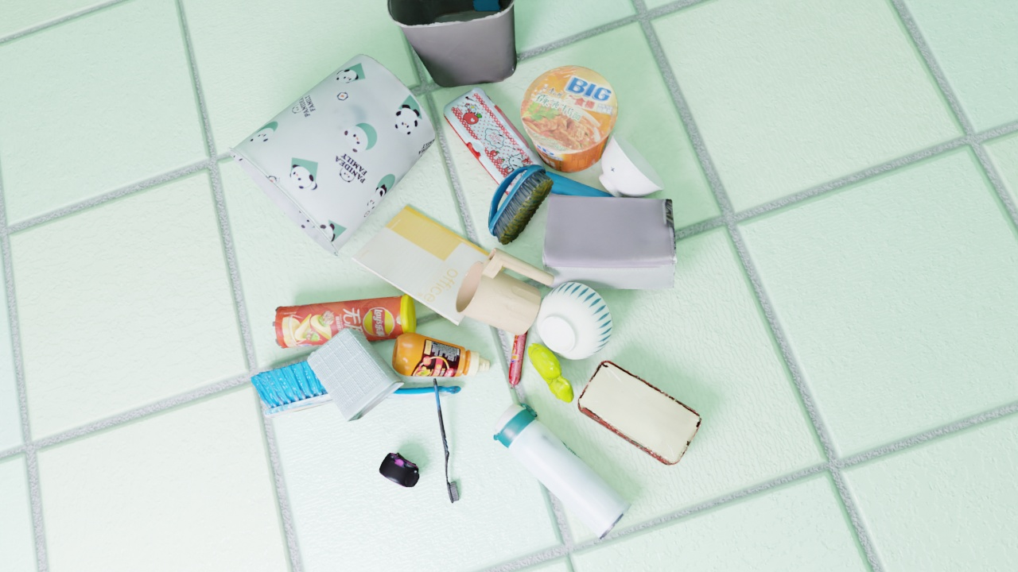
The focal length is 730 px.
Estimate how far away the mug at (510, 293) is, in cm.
108.5
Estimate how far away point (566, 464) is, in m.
1.026
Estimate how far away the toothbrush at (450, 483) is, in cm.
110.2
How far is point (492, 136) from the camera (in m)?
1.194
